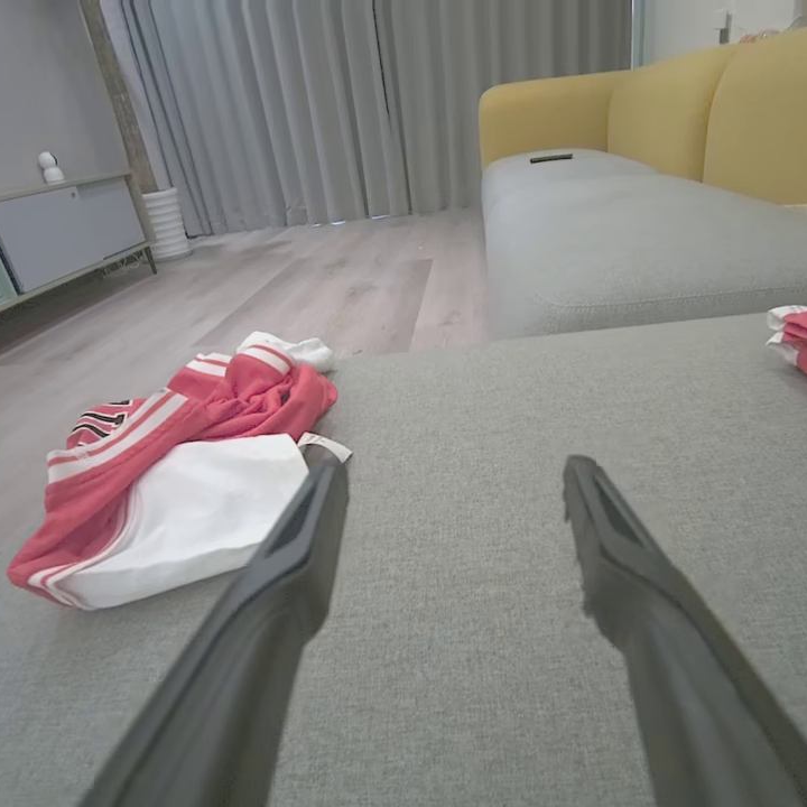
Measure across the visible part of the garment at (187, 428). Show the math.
True size ≈ 20.3 cm
Opposite edges: (10, 565), (285, 354)
Size in the image = √((285 − 10)² + (565 − 354)²) = 347 px
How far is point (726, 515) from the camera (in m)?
0.264
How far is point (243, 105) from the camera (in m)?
3.486
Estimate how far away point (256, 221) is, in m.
3.837
